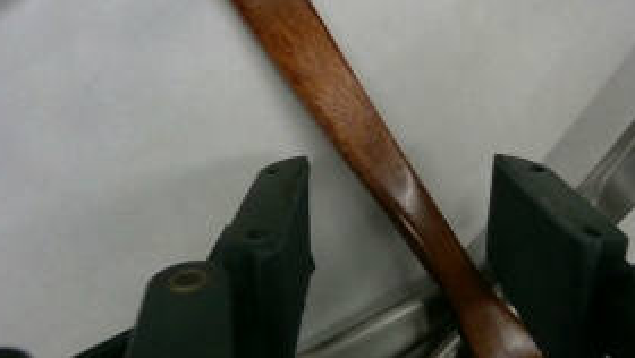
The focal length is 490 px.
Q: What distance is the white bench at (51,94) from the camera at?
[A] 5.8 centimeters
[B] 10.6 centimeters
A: B
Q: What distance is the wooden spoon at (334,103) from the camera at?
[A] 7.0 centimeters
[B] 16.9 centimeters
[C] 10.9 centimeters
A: C
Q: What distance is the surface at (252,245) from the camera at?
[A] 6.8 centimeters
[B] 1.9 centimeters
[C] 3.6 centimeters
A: A
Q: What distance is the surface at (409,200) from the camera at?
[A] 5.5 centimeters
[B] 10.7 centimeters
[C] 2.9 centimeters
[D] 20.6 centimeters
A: B
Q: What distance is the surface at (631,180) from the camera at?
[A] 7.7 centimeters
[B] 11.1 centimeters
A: B
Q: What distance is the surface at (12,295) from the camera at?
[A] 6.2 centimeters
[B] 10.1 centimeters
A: B
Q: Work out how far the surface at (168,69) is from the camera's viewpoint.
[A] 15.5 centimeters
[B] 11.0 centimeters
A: B
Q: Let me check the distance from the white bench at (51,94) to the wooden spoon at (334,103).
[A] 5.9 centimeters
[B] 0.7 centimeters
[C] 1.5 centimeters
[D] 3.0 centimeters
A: A
